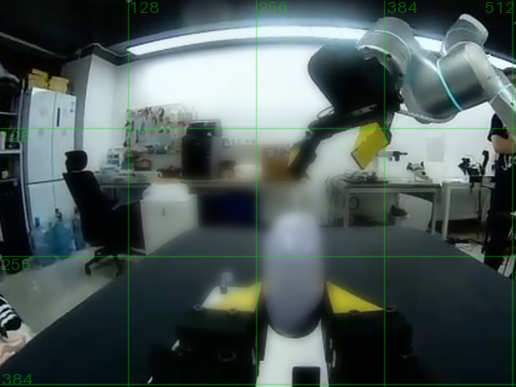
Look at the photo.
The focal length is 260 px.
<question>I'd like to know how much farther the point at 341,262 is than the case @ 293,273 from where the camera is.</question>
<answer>39.2 cm</answer>
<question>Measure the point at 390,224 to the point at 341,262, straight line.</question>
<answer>279.9 cm</answer>
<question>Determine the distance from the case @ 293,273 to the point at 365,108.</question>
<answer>25.1 cm</answer>
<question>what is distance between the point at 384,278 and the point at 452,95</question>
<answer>32.9 cm</answer>
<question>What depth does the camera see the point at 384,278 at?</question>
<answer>39.3 cm</answer>
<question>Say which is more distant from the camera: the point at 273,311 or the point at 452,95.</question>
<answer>The point at 452,95</answer>
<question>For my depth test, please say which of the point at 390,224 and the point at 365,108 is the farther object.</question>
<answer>The point at 390,224</answer>
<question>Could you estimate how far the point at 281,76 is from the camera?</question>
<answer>306.3 cm</answer>
